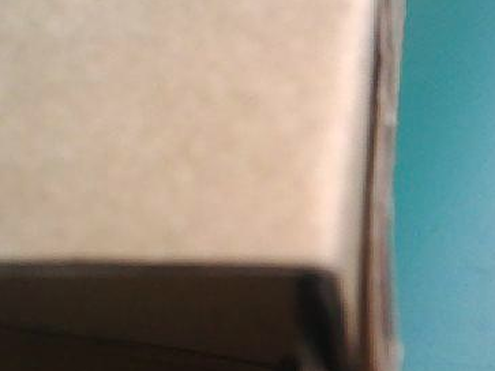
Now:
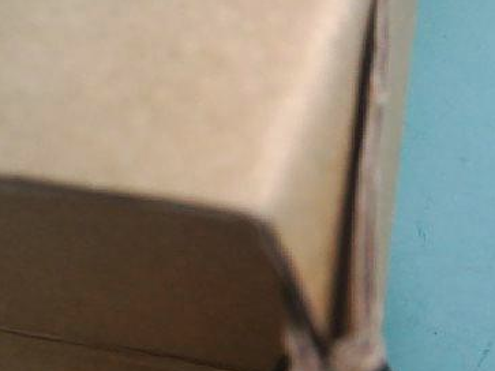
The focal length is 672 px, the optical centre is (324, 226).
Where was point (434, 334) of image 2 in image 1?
out of view
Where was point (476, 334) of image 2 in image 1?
out of view
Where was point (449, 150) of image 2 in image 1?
out of view
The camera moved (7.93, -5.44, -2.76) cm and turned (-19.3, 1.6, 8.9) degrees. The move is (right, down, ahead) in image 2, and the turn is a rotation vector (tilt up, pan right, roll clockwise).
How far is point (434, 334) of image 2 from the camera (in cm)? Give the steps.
In image 1: out of view, so can't triangulate
Depth ≈ 26.8 cm
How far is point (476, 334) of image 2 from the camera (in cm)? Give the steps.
In image 1: out of view, so can't triangulate
Depth ≈ 26.7 cm
